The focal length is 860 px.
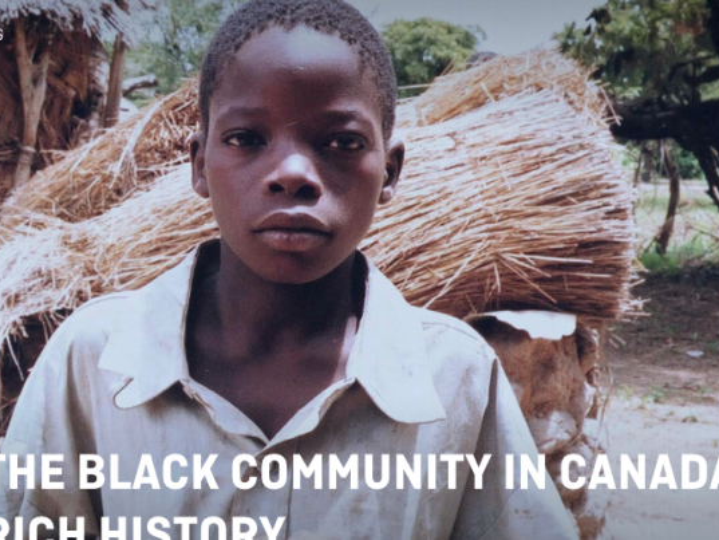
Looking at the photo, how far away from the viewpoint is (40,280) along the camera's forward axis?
8.75ft

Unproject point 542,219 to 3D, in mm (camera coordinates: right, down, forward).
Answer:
(504, -140, 2352)

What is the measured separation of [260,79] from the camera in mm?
1038

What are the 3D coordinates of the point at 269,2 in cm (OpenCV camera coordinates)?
(-11, -34, 111)

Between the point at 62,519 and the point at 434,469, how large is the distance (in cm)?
49

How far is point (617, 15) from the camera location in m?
6.79

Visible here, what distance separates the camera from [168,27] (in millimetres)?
6915

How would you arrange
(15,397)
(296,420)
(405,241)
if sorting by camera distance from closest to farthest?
(296,420)
(405,241)
(15,397)

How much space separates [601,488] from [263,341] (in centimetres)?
221

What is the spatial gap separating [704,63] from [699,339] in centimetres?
296

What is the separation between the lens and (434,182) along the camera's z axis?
2478 millimetres

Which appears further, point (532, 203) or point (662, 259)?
point (662, 259)

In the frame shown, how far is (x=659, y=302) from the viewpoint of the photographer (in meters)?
7.44

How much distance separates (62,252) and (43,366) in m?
1.76

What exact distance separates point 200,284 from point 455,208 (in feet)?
4.25

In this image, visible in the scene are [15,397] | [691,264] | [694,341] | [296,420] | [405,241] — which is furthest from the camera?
[691,264]

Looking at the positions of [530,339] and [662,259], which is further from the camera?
[662,259]

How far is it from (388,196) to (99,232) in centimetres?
180

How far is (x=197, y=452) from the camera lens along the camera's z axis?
41.3 inches

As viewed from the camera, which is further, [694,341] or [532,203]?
[694,341]

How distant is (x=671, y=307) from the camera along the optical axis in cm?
725

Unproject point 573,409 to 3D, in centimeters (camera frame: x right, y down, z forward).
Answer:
(69, 45, 274)

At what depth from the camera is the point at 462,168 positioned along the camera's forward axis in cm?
251
